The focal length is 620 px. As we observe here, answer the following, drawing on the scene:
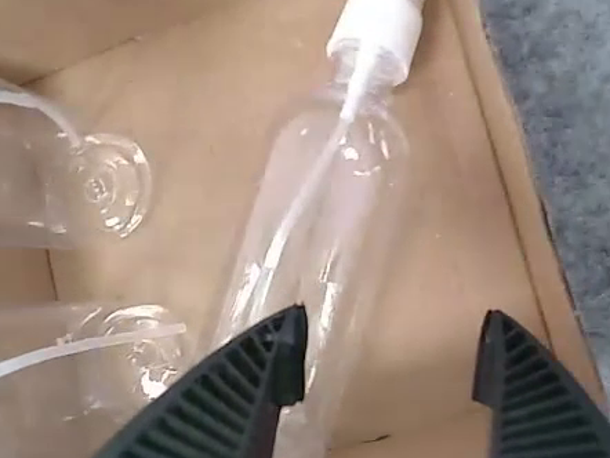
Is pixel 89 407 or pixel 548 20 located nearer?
pixel 548 20

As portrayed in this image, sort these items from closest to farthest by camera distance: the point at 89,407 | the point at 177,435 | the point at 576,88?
the point at 177,435
the point at 576,88
the point at 89,407

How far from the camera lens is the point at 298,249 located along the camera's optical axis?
20.6 centimetres

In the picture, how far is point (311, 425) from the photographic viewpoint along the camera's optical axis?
19.8cm

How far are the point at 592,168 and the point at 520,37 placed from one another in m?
0.05

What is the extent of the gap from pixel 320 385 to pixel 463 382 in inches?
1.78

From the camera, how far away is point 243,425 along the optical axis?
3.94 inches

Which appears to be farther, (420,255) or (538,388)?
(420,255)

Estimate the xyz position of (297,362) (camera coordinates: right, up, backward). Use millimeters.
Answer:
(-1, -26, -121)

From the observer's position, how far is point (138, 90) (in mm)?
241

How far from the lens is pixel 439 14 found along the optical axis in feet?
0.67

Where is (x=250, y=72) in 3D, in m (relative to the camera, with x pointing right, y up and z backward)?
(-0.019, 0.056, -0.227)

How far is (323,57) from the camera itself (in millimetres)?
219

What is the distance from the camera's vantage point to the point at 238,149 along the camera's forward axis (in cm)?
22.6

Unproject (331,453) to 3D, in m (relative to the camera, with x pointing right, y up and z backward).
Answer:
(0.009, -0.073, -0.202)

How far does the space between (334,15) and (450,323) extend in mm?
114

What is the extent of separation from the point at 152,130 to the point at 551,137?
5.58 inches

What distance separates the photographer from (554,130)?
18.1 centimetres

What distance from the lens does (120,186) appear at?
23.9 centimetres

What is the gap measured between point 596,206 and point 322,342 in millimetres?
94

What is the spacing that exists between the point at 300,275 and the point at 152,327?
0.06 metres

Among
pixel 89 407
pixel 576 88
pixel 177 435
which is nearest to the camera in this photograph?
pixel 177 435

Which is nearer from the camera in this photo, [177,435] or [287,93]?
[177,435]
